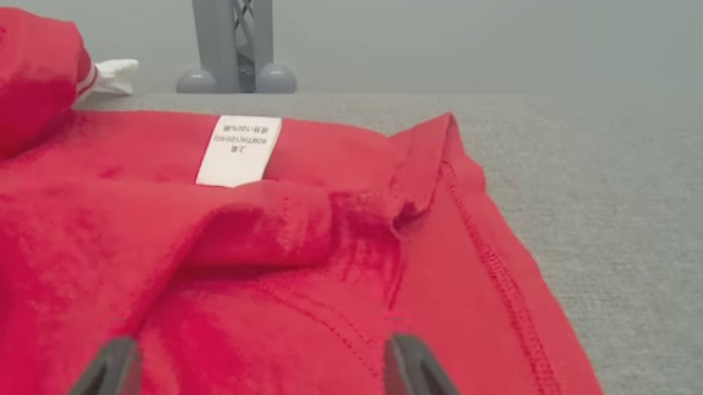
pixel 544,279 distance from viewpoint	20.3 cm
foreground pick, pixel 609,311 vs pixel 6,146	pixel 609,311
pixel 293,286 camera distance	18.5 cm
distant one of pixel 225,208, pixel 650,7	pixel 650,7
